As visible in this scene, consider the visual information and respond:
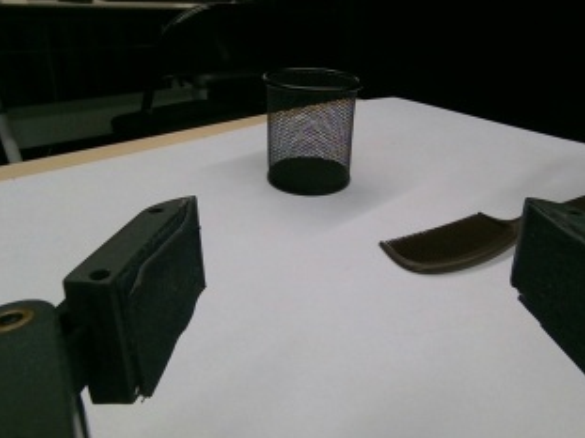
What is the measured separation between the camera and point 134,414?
190 mm

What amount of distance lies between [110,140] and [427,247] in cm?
171.6

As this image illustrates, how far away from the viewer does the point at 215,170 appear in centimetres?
43.0

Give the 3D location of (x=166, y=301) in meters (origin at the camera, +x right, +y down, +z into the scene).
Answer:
(-0.026, 0.018, 0.090)

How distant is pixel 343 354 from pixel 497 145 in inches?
16.76

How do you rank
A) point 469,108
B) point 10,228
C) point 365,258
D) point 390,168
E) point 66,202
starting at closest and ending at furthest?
point 365,258 < point 10,228 < point 66,202 < point 390,168 < point 469,108

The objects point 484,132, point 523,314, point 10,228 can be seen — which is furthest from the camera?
point 484,132

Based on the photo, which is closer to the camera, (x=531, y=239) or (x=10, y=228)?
(x=531, y=239)

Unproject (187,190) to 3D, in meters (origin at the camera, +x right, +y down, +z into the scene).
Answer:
(-0.096, -0.026, 0.389)

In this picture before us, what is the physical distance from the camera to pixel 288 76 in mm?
396

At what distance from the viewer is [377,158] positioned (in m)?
0.467

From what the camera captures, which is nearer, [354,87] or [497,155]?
[354,87]

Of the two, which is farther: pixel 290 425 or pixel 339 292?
pixel 339 292

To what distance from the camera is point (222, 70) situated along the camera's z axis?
1181 mm

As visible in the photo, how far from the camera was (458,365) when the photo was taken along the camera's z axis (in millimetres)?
210

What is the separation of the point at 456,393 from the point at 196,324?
0.474 feet

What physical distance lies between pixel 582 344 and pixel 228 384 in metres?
0.164

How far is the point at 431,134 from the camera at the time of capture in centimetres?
55.0

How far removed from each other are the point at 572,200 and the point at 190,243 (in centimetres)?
37.1

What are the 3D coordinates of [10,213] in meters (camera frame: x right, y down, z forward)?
(-0.225, -0.005, 0.347)

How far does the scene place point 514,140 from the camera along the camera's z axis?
21.41 inches

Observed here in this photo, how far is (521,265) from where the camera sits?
0.096 m

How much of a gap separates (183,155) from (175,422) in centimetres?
33.1
